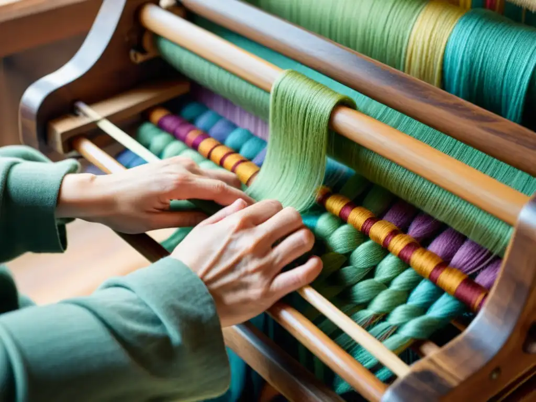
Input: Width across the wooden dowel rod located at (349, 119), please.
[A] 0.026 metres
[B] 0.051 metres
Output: A
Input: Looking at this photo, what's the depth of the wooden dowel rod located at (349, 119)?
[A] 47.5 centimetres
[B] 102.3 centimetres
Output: B
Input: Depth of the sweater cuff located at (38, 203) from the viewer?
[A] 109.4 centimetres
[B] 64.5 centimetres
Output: A
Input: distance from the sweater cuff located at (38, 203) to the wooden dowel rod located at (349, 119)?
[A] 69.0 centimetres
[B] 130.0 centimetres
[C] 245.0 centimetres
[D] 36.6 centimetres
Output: D
